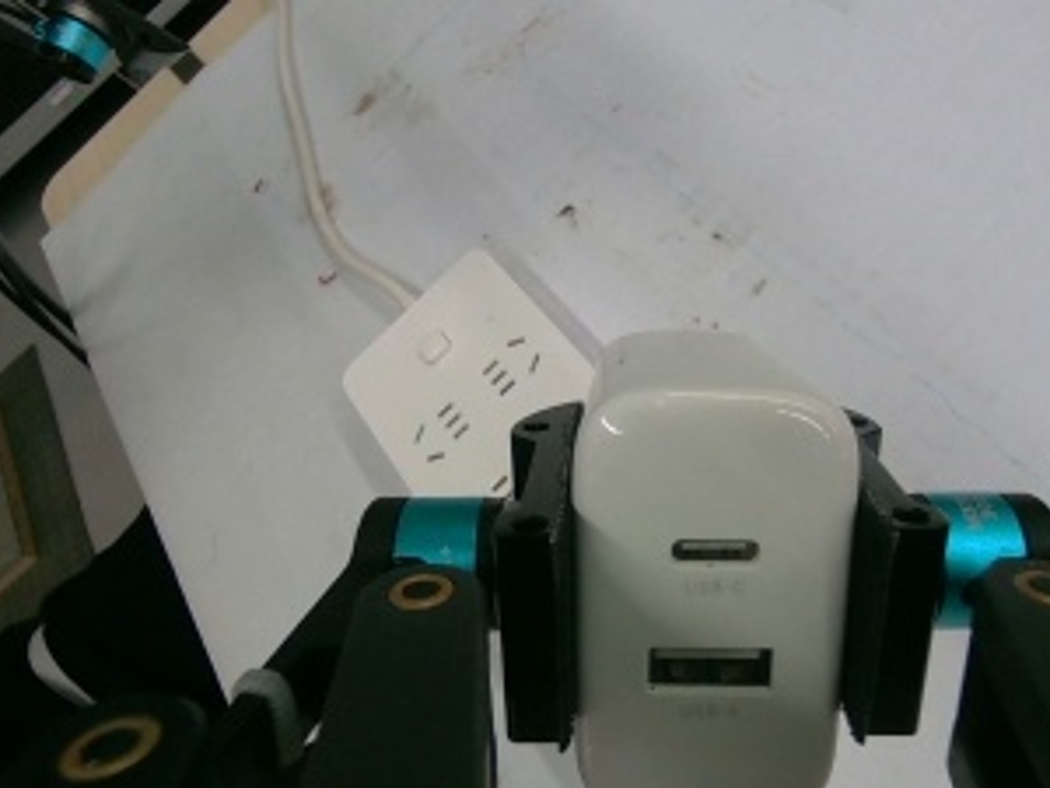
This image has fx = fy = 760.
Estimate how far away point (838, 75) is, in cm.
32.6
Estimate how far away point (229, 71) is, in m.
0.487
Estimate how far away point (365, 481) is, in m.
0.342
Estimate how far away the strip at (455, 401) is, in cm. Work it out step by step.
Real size ~ 8.6 cm
Edge pixels: (392, 462), (547, 315)
Apparent size = sqrt((547 - 392)**2 + (462 - 315)**2) = 214 px
Distance from the camera = focal length * real size / apparent size = 760 * 8.6 / 214 = 30.5 cm
